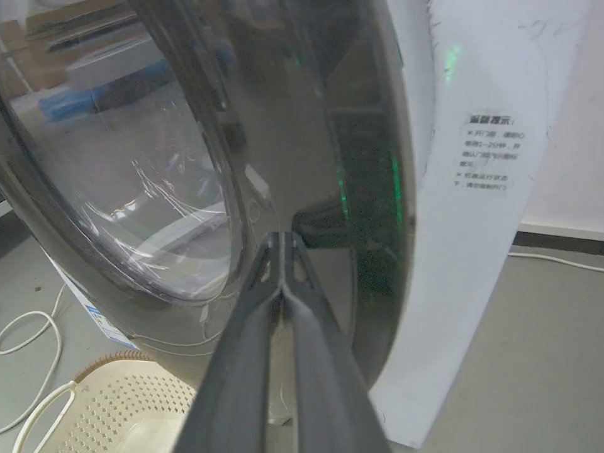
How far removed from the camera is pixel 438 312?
0.897 feet

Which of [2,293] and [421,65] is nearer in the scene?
[421,65]

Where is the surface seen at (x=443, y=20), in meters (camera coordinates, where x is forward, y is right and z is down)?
(0.158, 0.071, -0.104)

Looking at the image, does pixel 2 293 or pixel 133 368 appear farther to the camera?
pixel 2 293

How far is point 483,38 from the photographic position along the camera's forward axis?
0.157 meters

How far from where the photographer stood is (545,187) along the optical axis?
70.6cm

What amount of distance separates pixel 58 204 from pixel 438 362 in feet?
1.480

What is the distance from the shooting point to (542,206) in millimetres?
731

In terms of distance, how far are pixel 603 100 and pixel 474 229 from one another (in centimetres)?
62.4

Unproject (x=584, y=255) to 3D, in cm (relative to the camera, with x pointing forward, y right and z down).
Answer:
(75.6, 66.2, 6.7)

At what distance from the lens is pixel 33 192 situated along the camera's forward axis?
1.069 feet

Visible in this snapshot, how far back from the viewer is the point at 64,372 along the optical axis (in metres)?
0.586

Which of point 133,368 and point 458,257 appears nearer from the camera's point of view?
point 458,257

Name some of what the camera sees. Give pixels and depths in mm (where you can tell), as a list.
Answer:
- door (125, 158)
- floor (565, 352): 580 mm
- washing machine (471, 251): 229 mm

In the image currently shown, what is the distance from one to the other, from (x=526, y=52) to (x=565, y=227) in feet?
2.515

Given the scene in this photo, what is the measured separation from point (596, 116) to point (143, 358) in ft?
2.986

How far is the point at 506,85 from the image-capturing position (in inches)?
6.53

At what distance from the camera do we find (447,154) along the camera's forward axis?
195 millimetres
